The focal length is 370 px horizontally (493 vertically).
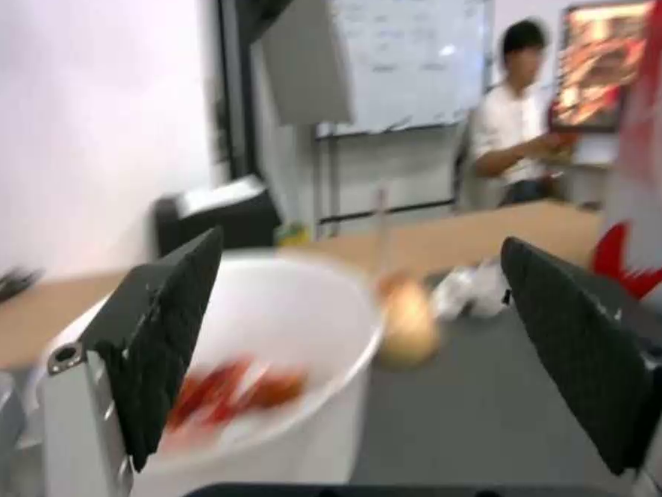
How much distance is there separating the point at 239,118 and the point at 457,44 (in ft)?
9.172

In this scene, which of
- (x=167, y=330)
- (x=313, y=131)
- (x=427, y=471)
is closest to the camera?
(x=167, y=330)

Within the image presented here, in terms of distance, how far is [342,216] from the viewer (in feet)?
10.325

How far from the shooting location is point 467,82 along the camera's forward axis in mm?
3204

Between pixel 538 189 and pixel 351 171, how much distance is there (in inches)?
61.90

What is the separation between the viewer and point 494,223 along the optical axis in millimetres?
827

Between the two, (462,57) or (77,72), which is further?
(462,57)

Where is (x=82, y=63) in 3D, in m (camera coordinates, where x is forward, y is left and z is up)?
(0.634, 0.438, 0.245)

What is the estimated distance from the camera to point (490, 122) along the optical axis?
2.033 meters

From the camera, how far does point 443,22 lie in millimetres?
3015

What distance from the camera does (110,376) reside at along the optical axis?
0.245 ft

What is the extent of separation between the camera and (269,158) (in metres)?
2.850

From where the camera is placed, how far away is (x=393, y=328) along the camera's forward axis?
398 millimetres

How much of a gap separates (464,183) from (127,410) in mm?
2273

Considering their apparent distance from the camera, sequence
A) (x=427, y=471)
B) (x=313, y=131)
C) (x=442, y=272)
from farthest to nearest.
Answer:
(x=313, y=131)
(x=442, y=272)
(x=427, y=471)

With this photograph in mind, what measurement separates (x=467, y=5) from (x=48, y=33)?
10.448ft

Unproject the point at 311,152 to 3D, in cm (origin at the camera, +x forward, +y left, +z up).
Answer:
(300.3, 15.9, 59.5)

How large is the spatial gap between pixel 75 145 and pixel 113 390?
726 millimetres

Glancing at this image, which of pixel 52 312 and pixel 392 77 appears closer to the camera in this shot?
pixel 52 312

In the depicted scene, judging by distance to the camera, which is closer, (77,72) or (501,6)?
(77,72)

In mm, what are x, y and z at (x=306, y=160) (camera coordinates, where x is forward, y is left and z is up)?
(3007, 203, 545)

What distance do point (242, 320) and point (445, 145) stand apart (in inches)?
131.11

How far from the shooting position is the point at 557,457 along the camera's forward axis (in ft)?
0.923
